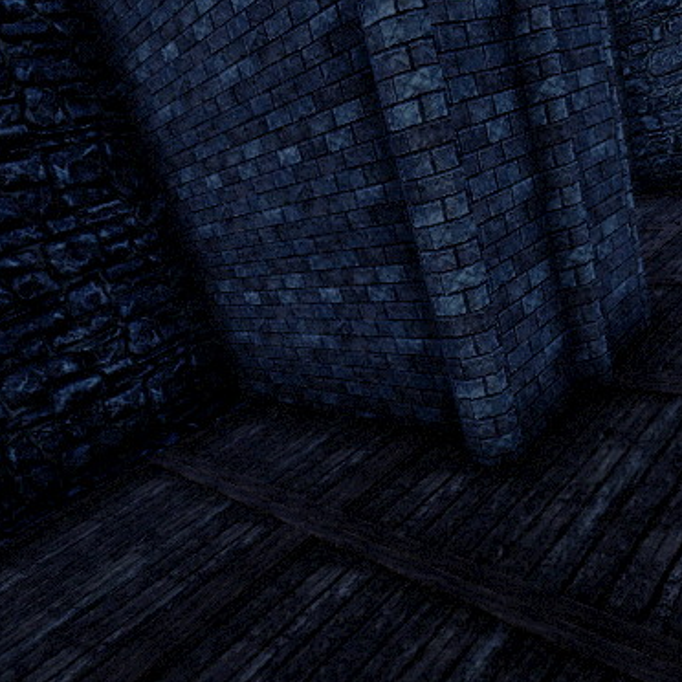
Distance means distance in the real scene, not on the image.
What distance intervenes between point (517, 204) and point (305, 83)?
2.21 metres

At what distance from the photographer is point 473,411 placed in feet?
16.5

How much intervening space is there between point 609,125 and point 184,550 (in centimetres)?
593

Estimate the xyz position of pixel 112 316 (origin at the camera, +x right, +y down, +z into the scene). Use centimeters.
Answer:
(-292, -32, 733)

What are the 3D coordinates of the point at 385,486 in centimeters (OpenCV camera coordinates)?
(39, 130, 532)

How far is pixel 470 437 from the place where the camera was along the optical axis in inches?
204

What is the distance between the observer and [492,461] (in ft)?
16.9

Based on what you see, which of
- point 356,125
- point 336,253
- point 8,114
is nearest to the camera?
point 356,125

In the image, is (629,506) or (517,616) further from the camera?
(629,506)

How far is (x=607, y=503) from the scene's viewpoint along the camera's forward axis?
4.34 meters

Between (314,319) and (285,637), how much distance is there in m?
3.56

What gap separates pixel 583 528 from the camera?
13.6 ft

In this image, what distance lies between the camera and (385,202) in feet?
17.2

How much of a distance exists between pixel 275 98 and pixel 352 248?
65.0 inches

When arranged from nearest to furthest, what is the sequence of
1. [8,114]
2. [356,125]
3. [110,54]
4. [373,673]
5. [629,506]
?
[373,673] → [629,506] → [356,125] → [8,114] → [110,54]

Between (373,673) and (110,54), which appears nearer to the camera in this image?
(373,673)

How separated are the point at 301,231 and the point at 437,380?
2110 mm

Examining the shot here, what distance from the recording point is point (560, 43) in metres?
5.47

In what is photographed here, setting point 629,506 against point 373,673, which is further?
point 629,506

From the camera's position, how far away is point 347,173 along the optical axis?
214 inches

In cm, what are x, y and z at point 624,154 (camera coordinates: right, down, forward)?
(303, -201, 644)

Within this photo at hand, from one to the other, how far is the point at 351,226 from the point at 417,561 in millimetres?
3085

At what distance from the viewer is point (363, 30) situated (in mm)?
4355
